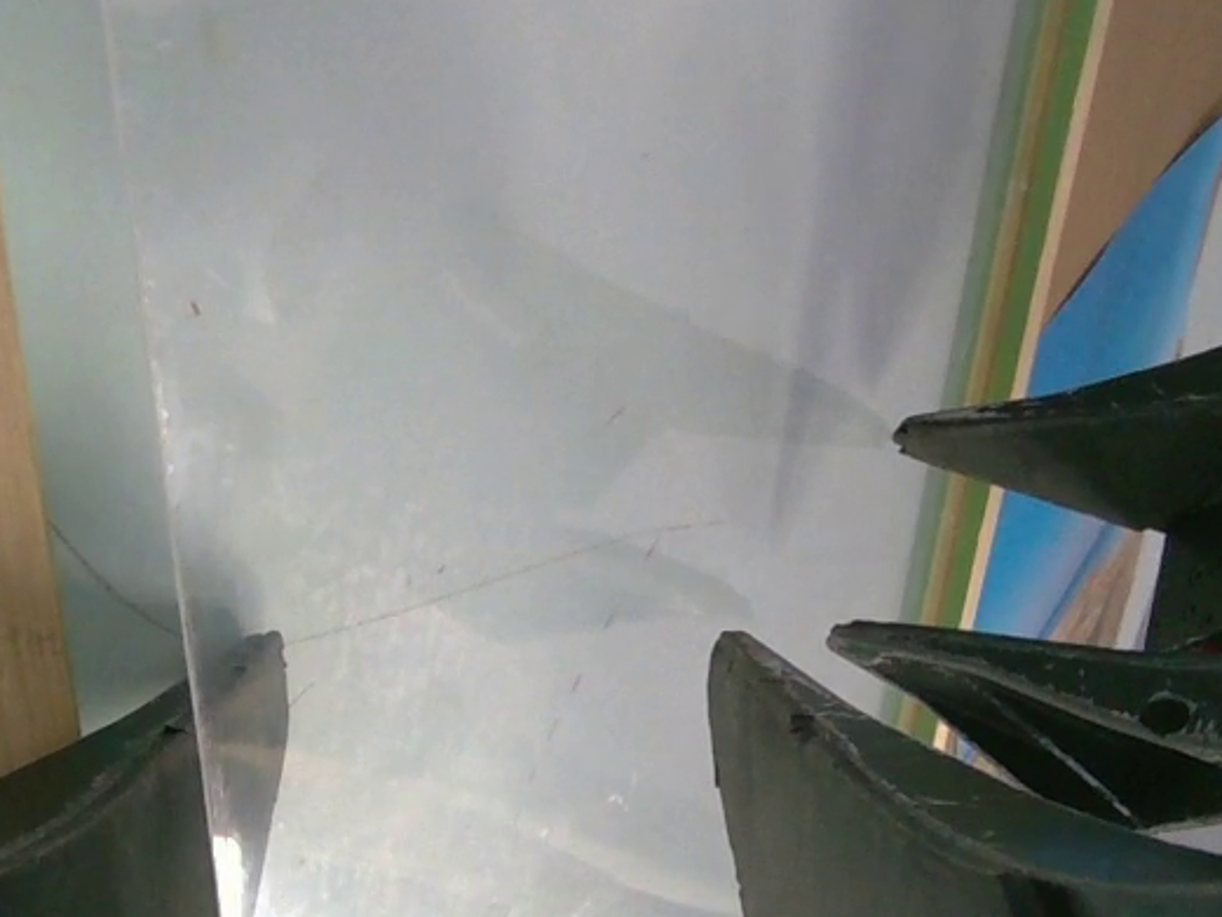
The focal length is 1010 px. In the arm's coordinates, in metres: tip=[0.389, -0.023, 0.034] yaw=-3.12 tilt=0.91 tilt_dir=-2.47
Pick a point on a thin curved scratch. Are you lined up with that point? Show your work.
Thin curved scratch: at (690, 526)
Where the gripper would land if lowered vertically: (374, 603)
Gap right in the picture ≈ 0.096 m
Gap up in the picture ≈ -0.013 m (measured in the arm's xy plane; from this camera angle, the point appears above the landing spot)
Picture right, in the arm's axes = (cos(yaw), sin(yaw)) = (cos(-3.12), sin(-3.12)) = (-1.000, -0.022)
Picture up, in the arm's axes = (-sin(yaw), cos(yaw)) = (0.022, -1.000)
Move = gap right * picture right + gap up * picture up = 0.096 * (-1.000, -0.022) + (-0.013) * (0.022, -1.000) = (-0.096, 0.011) m
Target = tip + move = (0.389, -0.023) + (-0.096, 0.011) = (0.293, -0.012) m
Length of the move = sqrt((-0.096)^2 + 0.011^2) = 0.097 m
Lined up (within 0.02 m)? 0.097 >= 0.02, so no
